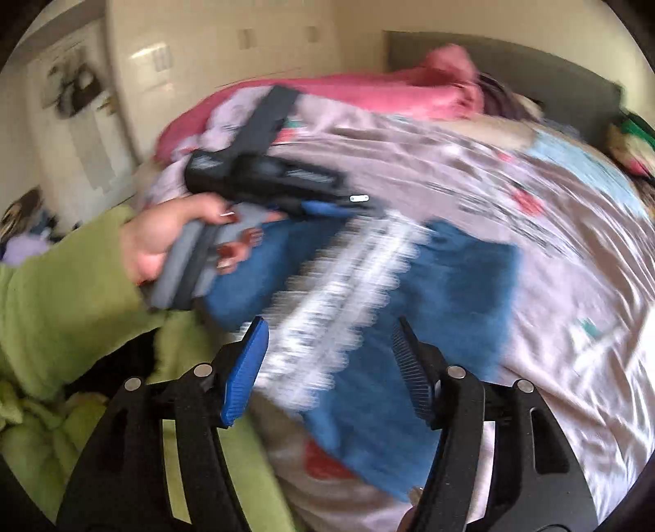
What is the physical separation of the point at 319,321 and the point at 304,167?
4.57 inches

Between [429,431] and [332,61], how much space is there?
3189mm

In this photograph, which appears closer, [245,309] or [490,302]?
[490,302]

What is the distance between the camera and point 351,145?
49.3cm

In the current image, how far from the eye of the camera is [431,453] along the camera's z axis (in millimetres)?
115

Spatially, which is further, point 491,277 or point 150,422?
point 491,277

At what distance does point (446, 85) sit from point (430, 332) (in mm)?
1227

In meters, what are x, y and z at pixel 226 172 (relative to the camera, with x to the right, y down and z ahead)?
(-0.071, -0.063, 0.161)

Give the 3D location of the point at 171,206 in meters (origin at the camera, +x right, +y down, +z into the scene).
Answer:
(-0.119, -0.043, 0.165)

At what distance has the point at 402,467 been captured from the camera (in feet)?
0.365

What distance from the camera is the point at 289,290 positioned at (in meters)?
0.224

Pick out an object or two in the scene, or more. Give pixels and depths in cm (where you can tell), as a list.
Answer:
- pink blanket (368,94): 69.8 cm
- green sleeve (61,286)

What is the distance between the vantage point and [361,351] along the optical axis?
6.98 inches

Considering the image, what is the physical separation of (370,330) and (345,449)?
3.61 inches

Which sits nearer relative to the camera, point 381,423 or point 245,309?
point 381,423

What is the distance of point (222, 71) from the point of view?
1.606 m

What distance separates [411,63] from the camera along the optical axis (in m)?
1.598

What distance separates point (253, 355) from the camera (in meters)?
0.098
